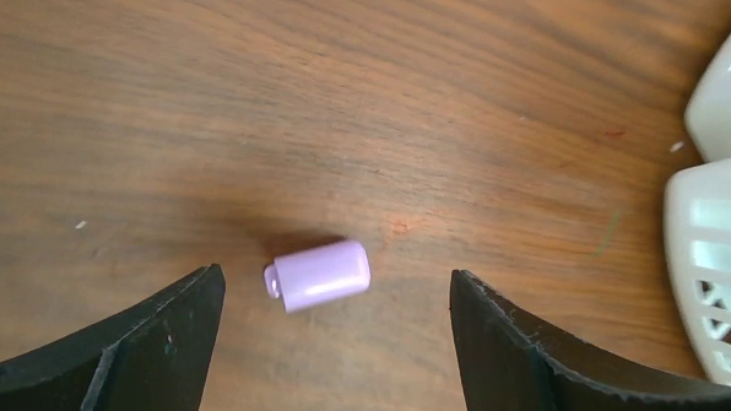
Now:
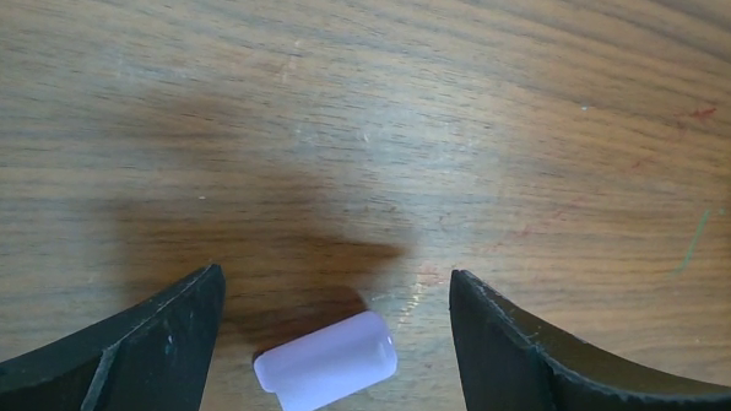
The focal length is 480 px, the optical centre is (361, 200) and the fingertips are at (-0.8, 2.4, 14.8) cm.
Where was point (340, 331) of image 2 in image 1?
[331, 251]
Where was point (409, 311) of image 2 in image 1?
[382, 250]
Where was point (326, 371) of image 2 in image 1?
[318, 277]
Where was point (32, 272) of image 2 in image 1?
[121, 179]
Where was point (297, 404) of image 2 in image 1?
[295, 299]
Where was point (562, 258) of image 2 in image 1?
[503, 229]
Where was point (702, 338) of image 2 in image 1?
[616, 314]
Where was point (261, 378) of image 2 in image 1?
[268, 283]
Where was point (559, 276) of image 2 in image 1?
[500, 243]
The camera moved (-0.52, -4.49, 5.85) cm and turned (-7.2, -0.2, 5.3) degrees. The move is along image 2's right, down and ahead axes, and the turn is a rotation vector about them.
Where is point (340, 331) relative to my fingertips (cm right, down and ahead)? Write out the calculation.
In image 1: (331, 251)
Lens distortion: small
Corrected for the turn = (331, 251) rotated by (7.2, 0.2, -5.3) degrees = (335, 193)
Parallax in y = 193 − 331 = -138 px
Pixels from centre = 193 − 200 = -7 px
Depth = (focal length × move down − pixels from centre × move ahead) / parallax = (480 × (-4.49) − (-7) × 5.85) / (-138) = (-2155.2 − (-40.95)) / (-138) = -2114.25 / (-138) = 15.3 cm
Right of the camera = (x − centre x) × depth / focal length = (340 − 361) × 15.3 / 480 = -0.7 cm
Down from the camera = (y − centre y) × depth / focal length = (331 − 200) × 15.3 / 480 = 4.2 cm
From the fingertips = (right, down, depth) − fingertips = (-0.7, 4.2, 15.3) − (-0.8, 2.4, 14.8) = (0.1, 1.8, 0.5) cm
Between the fingers? maybe
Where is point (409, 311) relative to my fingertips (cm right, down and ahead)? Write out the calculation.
In image 1: (382, 250)
Lens distortion: small
Corrected for the turn = (382, 250) rotated by (7.2, 0.2, -5.3) degrees = (385, 187)
Parallax in y = 187 − 311 = -124 px
Pixels from centre = 187 − 200 = -13 px
Depth = (focal length × move down − pixels from centre × move ahead) / parallax = (480 × (-4.49) − (-13) × 5.85) / (-124) = (-2155.2 − (-76.05)) / (-124) = -2079.15 / (-124) = 16.8 cm
Right of the camera = (x − centre x) × depth / focal length = (409 − 361) × 16.8 / 480 = 1.7 cm
Down from the camera = (y − centre y) × depth / focal length = (311 − 200) × 16.8 / 480 = 3.9 cm
From the fingertips = (right, down, depth) − fingertips = (1.7, 3.9, 16.8) − (-0.8, 2.4, 14.8) = (2.5, 1.5, 2.0) cm
Between the fingers? no
